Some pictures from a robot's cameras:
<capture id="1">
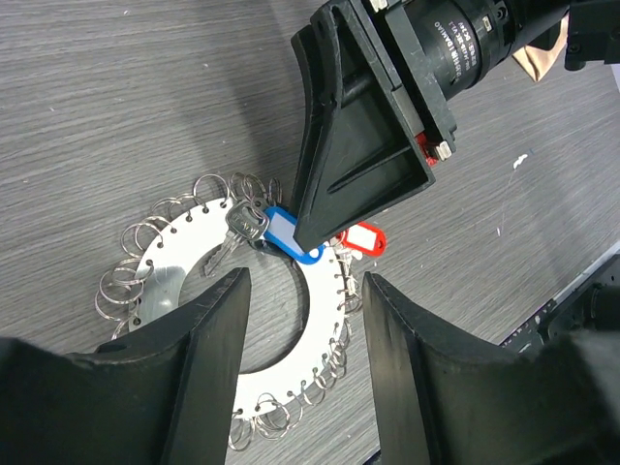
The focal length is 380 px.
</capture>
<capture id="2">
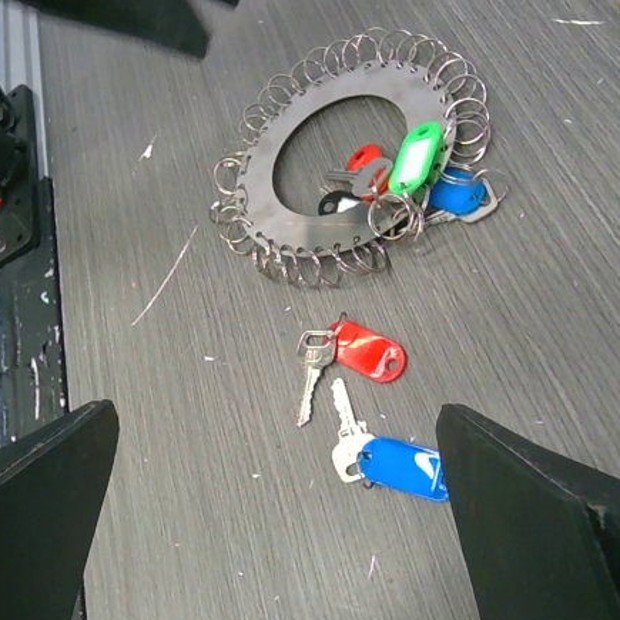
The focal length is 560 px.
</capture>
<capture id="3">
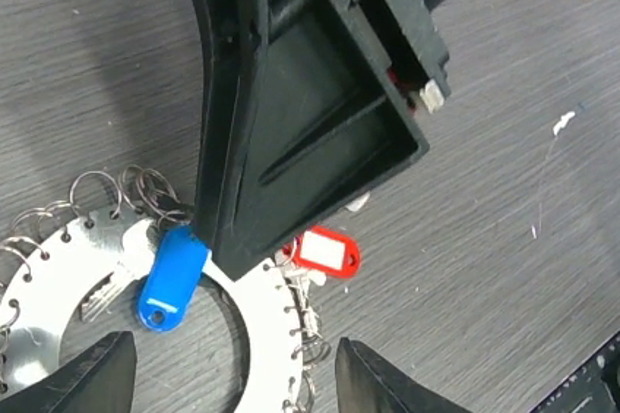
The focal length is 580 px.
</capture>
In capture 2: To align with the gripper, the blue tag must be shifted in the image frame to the left.
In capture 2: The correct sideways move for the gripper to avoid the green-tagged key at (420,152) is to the left.
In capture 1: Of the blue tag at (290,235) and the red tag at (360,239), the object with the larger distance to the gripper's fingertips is the red tag.
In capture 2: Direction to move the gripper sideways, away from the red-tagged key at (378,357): left.
